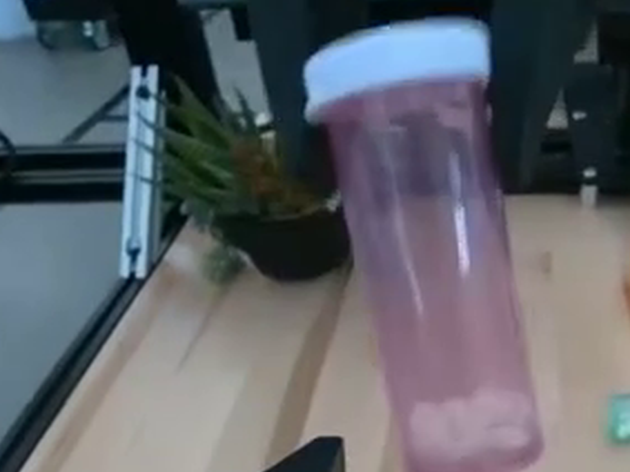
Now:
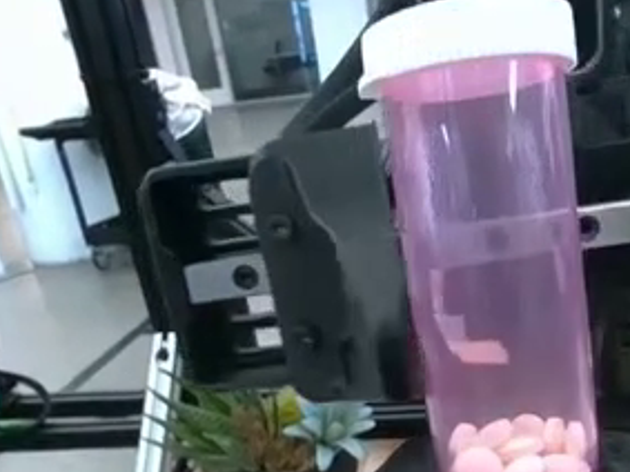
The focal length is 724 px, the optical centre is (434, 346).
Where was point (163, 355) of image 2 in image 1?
[144, 93]
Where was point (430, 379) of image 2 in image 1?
moved
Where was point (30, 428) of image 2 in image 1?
out of view
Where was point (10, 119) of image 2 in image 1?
out of view
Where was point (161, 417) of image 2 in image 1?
[146, 161]
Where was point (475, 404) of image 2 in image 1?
moved
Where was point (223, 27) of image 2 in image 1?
out of view
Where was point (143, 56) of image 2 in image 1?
out of view
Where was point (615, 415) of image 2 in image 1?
out of view
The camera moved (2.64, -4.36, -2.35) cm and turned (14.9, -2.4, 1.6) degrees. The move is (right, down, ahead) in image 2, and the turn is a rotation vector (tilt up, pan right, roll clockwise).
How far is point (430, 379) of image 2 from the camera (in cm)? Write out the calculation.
In image 1: it moved, so can't triangulate
Depth ~ 9.9 cm
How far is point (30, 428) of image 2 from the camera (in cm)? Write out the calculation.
In image 1: out of view, so can't triangulate
Depth ~ 65.5 cm
